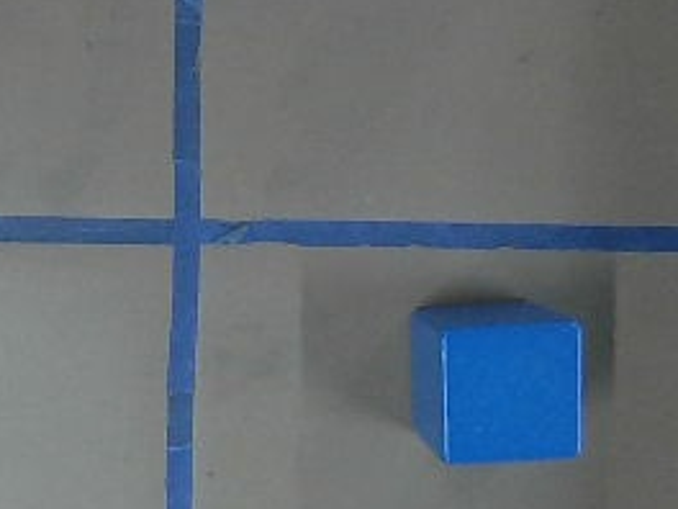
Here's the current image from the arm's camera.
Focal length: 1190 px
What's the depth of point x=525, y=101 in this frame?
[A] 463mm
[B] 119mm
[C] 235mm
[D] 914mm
[A] 463mm
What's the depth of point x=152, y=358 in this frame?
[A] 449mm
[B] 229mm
[A] 449mm
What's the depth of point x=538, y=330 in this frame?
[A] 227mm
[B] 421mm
[B] 421mm
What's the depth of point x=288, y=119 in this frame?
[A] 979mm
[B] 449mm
[B] 449mm
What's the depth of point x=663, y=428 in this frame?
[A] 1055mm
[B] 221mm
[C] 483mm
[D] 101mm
[C] 483mm
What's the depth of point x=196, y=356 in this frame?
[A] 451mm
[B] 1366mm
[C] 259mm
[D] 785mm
[A] 451mm
